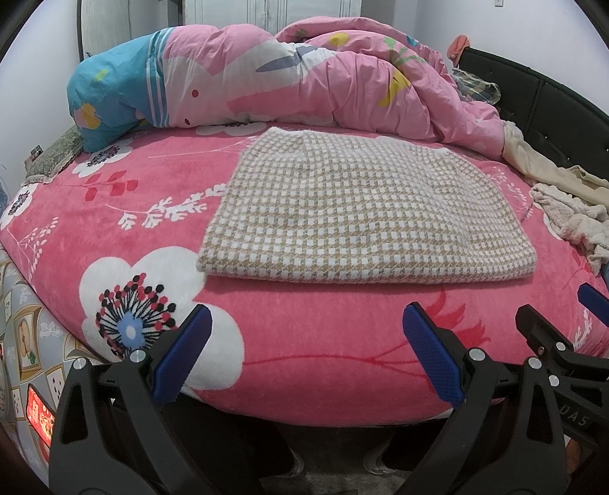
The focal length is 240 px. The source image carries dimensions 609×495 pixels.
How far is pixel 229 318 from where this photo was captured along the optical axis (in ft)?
0.730

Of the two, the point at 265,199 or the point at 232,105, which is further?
the point at 232,105

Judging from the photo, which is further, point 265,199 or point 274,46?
point 274,46

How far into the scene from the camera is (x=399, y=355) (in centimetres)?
20.4

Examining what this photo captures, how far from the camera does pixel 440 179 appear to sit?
0.319 m

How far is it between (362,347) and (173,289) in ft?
0.678

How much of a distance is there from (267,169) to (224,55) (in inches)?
13.85

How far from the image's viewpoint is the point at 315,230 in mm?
266

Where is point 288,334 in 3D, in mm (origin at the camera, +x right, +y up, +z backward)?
(-15, -82, -217)

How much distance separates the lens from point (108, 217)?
11.99 inches

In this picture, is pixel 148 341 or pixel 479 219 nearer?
pixel 148 341

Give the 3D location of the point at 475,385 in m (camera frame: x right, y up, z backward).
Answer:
(0.053, -0.043, -0.051)

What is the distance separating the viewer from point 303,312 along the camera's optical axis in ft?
0.754

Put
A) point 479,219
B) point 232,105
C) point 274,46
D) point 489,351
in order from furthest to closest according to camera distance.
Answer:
point 232,105 > point 274,46 > point 479,219 > point 489,351

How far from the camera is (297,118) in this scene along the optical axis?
52.1 centimetres

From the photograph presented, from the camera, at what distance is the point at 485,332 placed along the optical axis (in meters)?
0.209

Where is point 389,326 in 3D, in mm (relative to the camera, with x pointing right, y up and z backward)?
(85, -79, -221)

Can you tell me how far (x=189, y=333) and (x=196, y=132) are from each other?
2.008 feet

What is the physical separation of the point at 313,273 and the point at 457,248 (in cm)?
17.4

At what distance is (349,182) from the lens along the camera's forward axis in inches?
11.63

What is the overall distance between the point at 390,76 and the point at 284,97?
258 millimetres

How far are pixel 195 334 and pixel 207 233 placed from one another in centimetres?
16.6

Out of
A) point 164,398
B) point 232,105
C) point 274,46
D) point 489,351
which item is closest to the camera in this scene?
point 164,398
